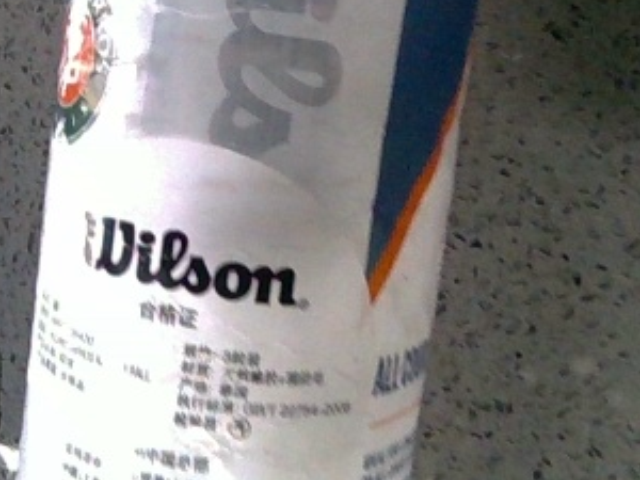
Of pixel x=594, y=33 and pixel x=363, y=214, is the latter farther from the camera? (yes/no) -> No.
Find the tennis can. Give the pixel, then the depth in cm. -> x=267, y=56, 11.9 centimeters
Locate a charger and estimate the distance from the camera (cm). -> I'd need a view that shows the charger, and this one doesn't.
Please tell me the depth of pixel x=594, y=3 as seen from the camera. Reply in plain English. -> Close to 17.2 centimeters.
